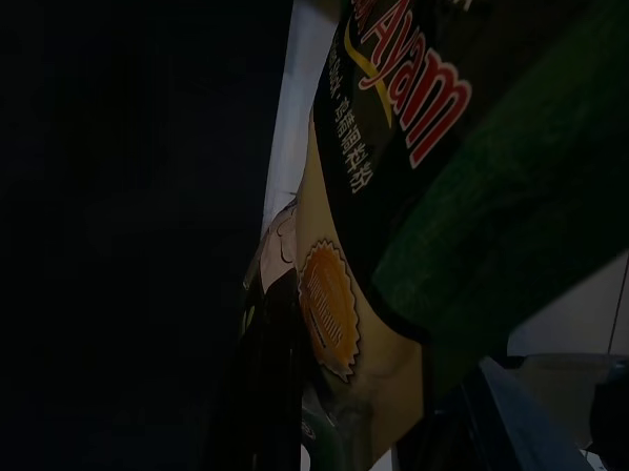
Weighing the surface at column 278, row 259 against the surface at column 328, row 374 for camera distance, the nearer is the surface at column 328, row 374.
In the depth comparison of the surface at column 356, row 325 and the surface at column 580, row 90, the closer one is the surface at column 580, row 90.
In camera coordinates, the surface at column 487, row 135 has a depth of 58 mm.
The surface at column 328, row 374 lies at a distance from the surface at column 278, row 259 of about 47 mm.
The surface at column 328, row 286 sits 76 mm from the camera.
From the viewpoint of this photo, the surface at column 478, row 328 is 64 mm away.
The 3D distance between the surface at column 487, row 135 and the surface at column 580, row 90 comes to 13 mm.
